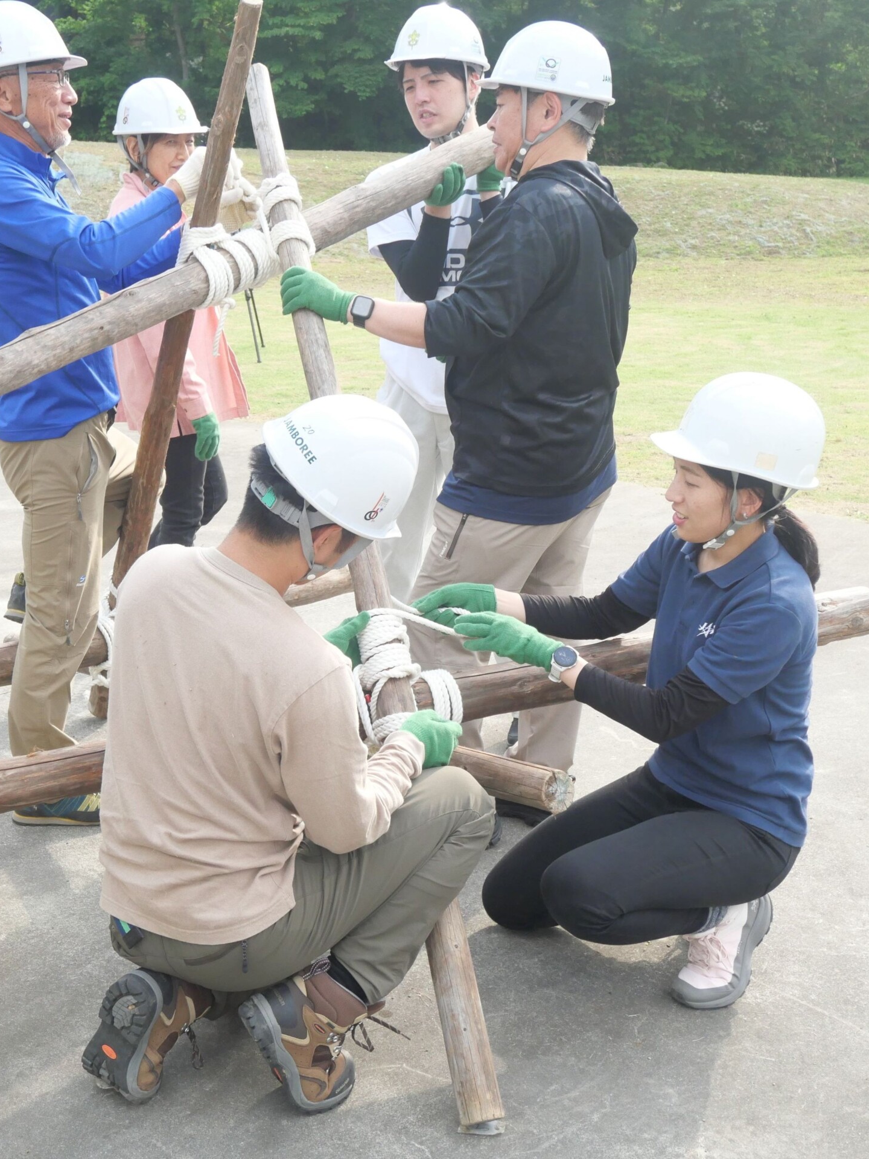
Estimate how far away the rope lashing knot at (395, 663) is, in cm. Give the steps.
Edges: (381, 608), (381, 742)
Physical span ≈ 34.5 cm
Apparent span = 742 − 608 = 134 px
Focal length ≈ 1370 px
Depth = focal length × physical span / apparent span = 1370 × 34.5 / 134 = 352.7 cm
